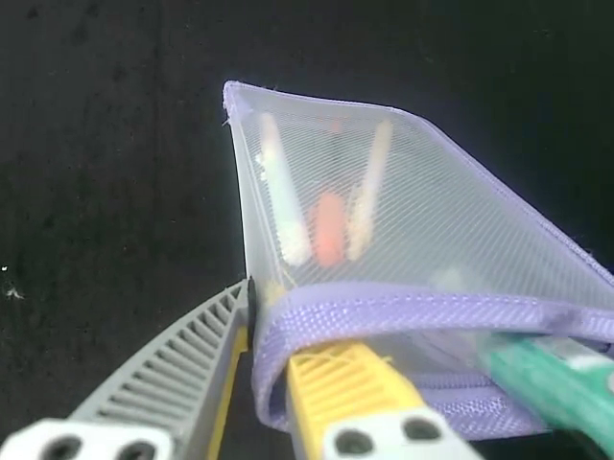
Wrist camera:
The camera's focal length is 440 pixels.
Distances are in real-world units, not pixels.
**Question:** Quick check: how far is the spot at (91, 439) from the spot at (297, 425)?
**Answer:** About 37 mm.

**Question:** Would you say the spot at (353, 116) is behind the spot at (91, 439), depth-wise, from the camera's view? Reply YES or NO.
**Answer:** YES.

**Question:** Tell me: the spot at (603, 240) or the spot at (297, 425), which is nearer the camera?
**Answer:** The spot at (297, 425).

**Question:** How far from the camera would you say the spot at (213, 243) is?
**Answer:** About 279 mm.

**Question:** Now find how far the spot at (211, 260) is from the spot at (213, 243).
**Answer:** About 10 mm.

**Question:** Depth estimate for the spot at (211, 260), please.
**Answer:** About 278 mm.

